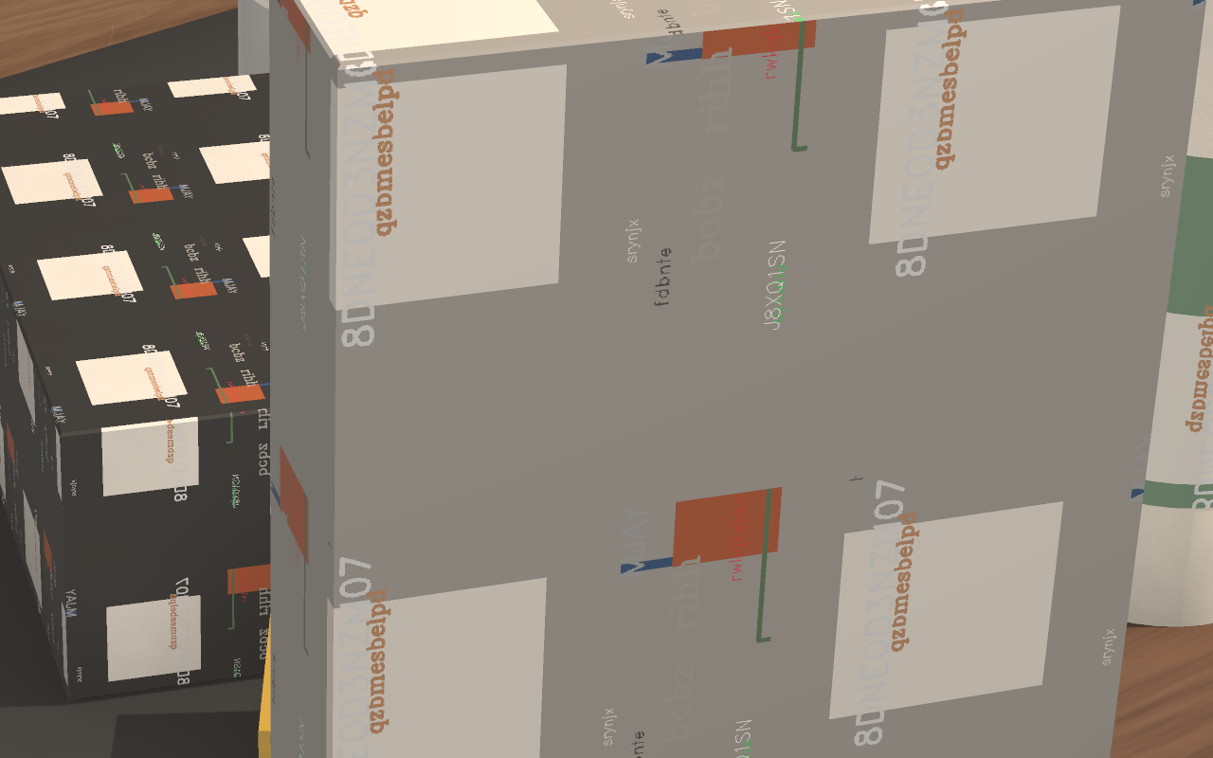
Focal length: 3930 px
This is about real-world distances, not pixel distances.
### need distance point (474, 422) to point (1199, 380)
32.0 cm

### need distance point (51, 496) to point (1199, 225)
31.9 cm

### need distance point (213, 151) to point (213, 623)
17.0 cm

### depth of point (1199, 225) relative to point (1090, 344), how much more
18.9 cm

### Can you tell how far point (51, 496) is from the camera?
106.1 cm

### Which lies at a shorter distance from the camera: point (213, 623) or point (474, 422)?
point (474, 422)

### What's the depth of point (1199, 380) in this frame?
109.0 cm

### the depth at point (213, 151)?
117.9 cm

